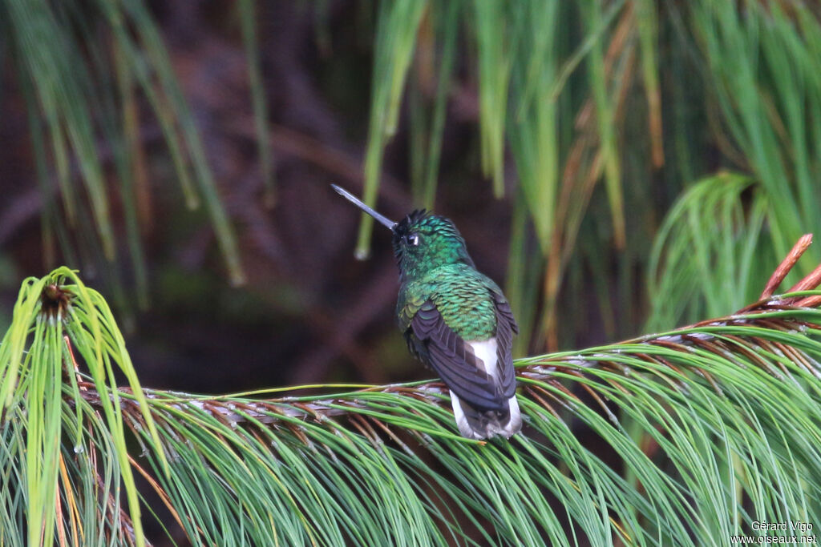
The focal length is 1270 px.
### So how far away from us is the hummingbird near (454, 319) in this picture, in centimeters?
It's about 48.5 centimeters away.

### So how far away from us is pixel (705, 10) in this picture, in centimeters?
It's about 53.3 centimeters away.

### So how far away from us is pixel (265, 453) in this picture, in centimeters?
It's about 34.8 centimeters away.

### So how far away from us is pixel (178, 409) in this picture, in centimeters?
It's about 34.5 centimeters away.

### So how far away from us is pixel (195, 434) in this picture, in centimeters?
It's about 34.6 centimeters away.

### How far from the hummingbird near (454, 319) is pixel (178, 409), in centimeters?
I'd say 16.2 centimeters.

